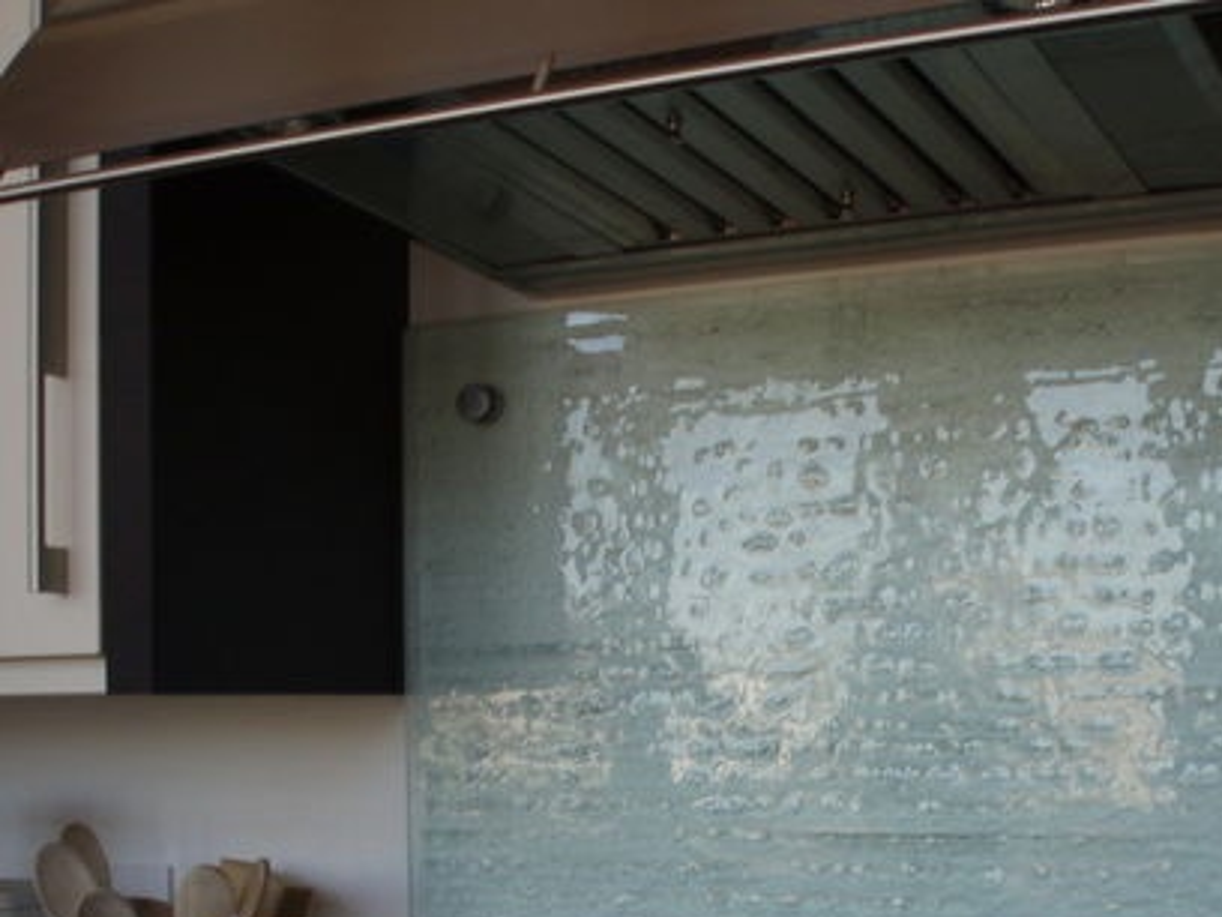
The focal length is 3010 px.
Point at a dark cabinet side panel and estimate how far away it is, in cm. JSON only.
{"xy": [253, 436], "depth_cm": 231.4}
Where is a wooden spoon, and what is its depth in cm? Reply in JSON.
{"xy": [67, 906], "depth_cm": 256.6}
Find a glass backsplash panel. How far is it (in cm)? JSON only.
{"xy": [947, 729], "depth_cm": 231.5}
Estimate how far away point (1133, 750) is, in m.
2.260
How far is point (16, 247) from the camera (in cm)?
224.8
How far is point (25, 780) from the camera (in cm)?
276.7
